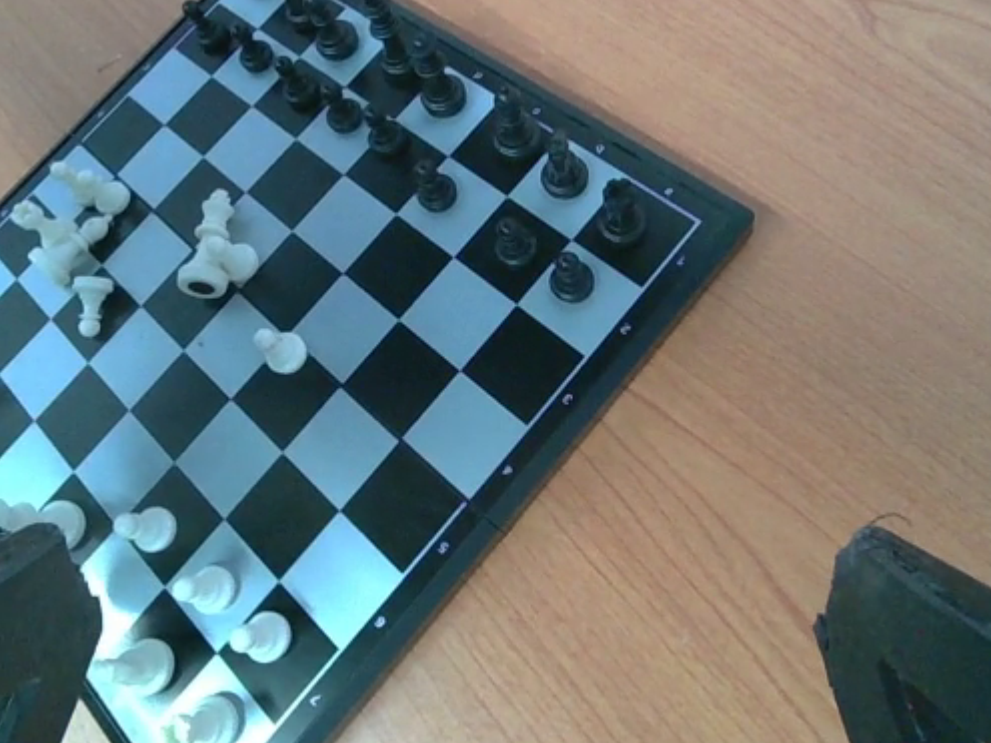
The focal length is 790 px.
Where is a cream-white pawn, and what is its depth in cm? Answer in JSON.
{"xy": [139, 667], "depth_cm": 25.9}
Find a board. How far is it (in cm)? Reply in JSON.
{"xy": [353, 481], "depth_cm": 27.7}
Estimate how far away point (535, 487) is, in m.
0.262
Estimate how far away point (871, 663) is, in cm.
8.2
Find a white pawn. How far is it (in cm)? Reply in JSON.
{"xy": [265, 637], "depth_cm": 25.8}
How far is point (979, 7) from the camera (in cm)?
30.0
